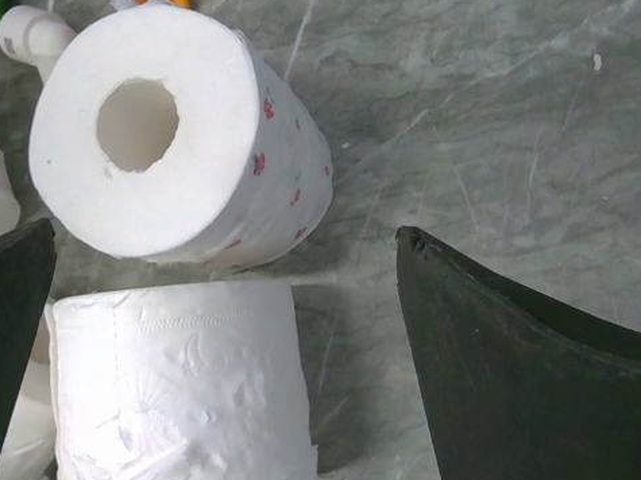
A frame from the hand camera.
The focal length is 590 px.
Operator: Splitting the image down the middle and listing items per half, on which half's list, left or right, does the plain roll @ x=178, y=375 appear?
Robot: left
Operator: If someone looks at this photo as it is, which side, left or right, should they search for the plain roll?
Robot: left
